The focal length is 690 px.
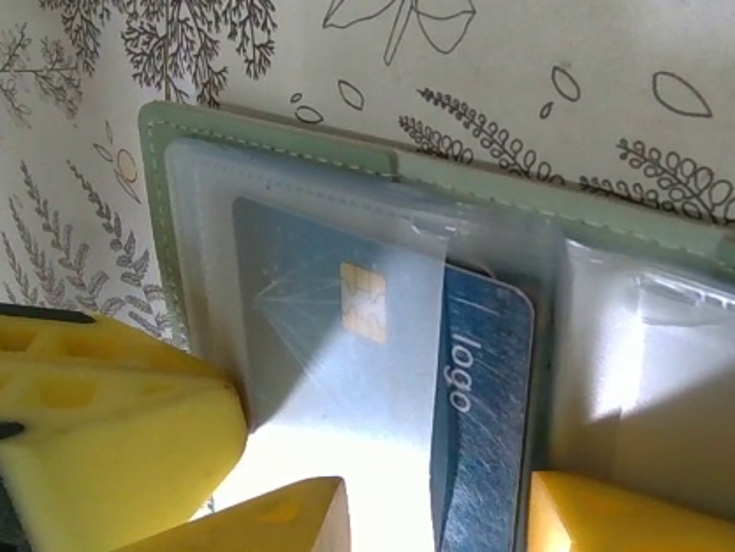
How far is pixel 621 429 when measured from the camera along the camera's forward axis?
82mm

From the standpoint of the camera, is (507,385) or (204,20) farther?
(204,20)

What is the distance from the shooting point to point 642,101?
0.230 ft

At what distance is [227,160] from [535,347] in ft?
0.207

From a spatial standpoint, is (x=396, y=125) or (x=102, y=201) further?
(x=102, y=201)

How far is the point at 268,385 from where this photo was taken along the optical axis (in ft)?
0.429

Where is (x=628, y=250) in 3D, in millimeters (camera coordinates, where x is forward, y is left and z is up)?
(76, -30, 3)

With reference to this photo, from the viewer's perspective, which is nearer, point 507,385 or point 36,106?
point 507,385

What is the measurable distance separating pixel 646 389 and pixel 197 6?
9.4 centimetres

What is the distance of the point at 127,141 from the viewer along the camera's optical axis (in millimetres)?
149

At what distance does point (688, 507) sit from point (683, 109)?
0.047m

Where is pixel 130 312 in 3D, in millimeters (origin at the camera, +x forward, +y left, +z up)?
(174, 57, -9)

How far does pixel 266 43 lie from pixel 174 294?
0.217ft

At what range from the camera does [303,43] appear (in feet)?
0.337

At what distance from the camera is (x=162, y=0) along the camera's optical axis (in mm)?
124

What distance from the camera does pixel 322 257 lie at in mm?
109

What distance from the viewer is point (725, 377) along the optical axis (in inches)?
2.82
